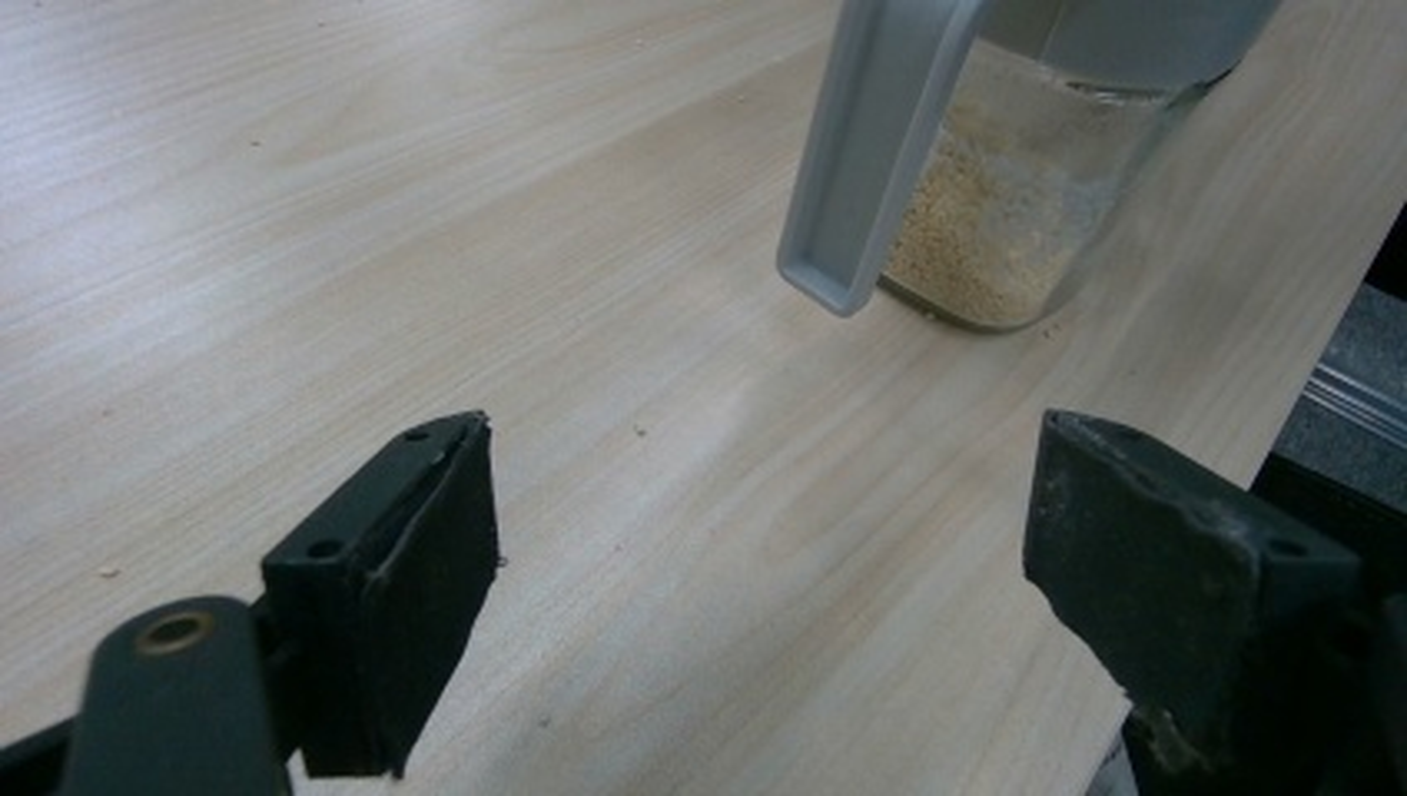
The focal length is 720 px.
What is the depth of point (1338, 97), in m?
0.282
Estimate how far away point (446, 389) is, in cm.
16.0
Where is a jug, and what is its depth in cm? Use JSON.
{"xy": [963, 174], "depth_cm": 15.4}
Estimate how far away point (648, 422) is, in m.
0.160
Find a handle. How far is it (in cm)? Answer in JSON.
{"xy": [900, 44], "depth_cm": 11.8}
